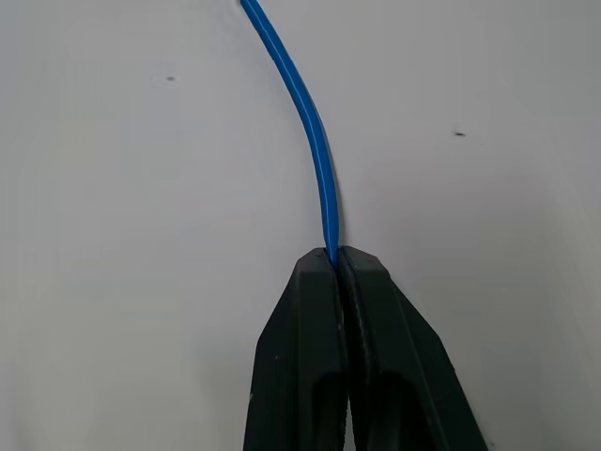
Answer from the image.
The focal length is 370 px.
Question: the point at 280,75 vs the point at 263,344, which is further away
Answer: the point at 280,75

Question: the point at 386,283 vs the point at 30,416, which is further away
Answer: the point at 30,416

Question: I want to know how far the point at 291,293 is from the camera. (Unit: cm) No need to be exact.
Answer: roughly 7 centimeters

